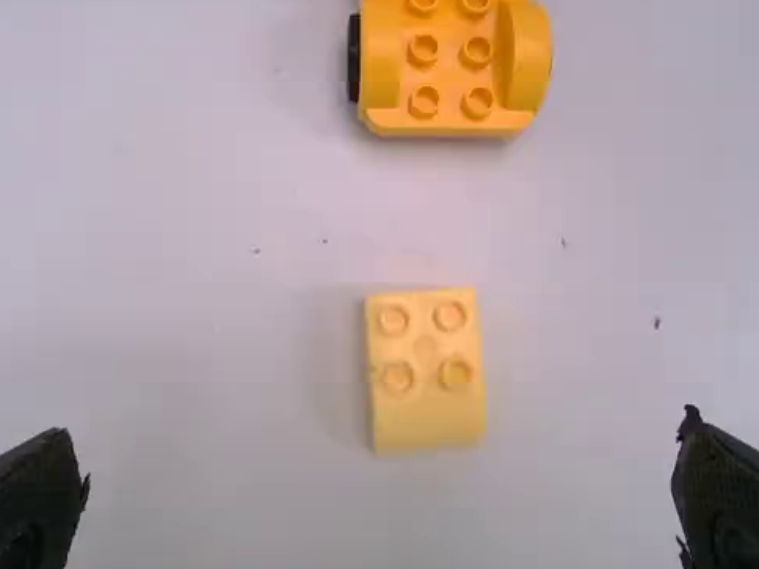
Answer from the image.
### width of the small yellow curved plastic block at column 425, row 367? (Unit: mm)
~32 millimeters

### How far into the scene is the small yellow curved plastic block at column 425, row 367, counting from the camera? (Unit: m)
~0.172 meters

